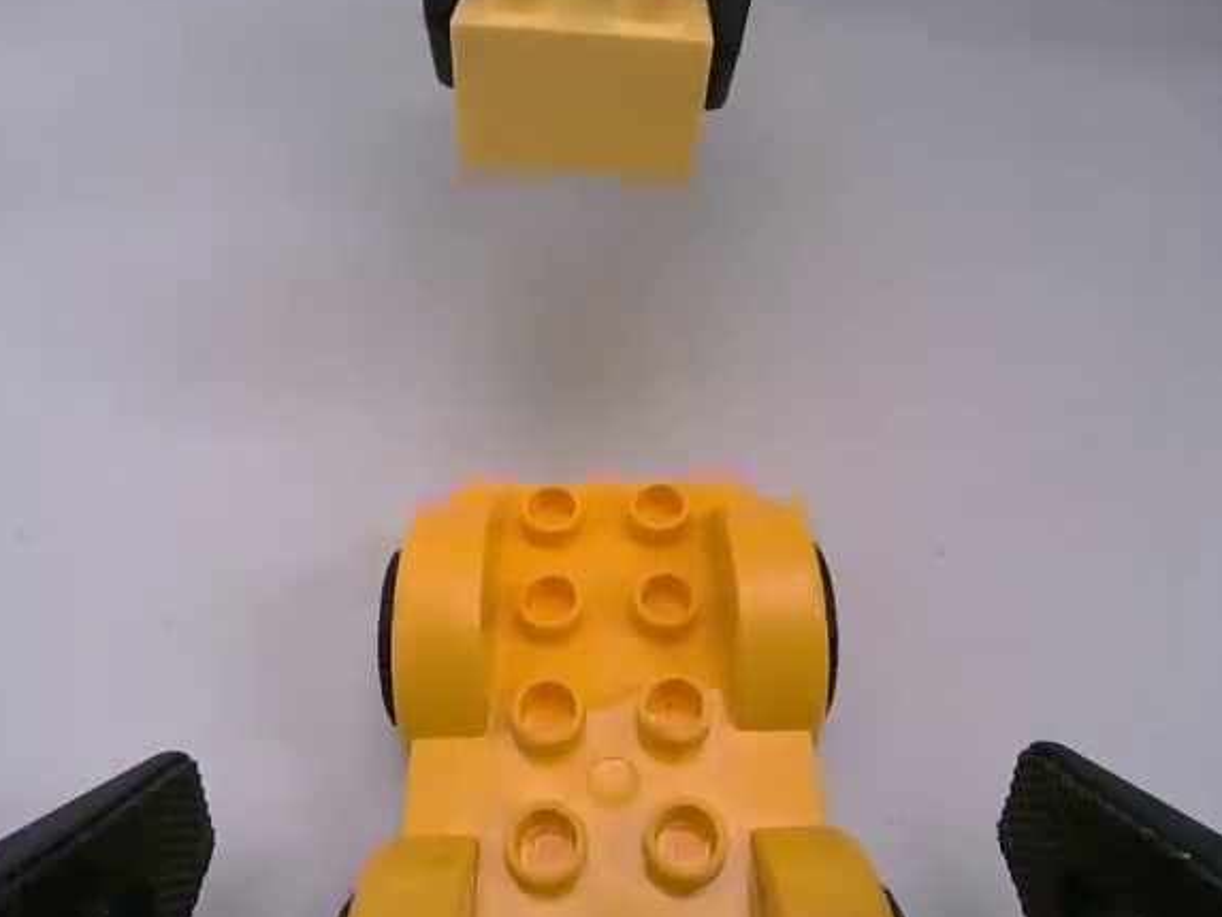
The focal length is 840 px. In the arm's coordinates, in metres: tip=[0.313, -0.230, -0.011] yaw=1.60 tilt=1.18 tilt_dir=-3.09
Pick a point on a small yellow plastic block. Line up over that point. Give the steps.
Small yellow plastic block: at (579, 67)
Where the gripper would land: (611, 813)
Offset right in the image ≈ 0.000 m
Offset up in the image ≈ 0.070 m
Image right, in the arm's axes = (cos(yaw), sin(yaw)) = (cos(1.60), sin(1.60)) = (-0.029, 1.000)
Image up, in the arm's axes = (-sin(yaw), cos(yaw)) = (-1.000, -0.029)
Move = offset right × image right + offset up × image up = 0.000 × (-0.029, 1.000) + 0.070 × (-1.000, -0.029) = (-0.070, -0.002) m
Goal = tip + move = (0.313, -0.230) + (-0.070, -0.002) = (0.243, -0.232) m
Length of the move = √((-0.070)² + (-0.002)²) = 0.070 m
Lined up already (within 0.02 m)? 0.070 ≥ 0.02, so no
